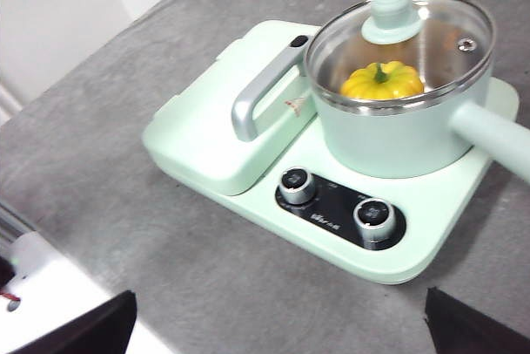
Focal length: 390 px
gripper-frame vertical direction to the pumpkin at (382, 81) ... up
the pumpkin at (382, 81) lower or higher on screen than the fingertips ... higher
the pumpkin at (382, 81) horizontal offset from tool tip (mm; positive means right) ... +96
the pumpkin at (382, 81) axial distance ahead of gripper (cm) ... 28
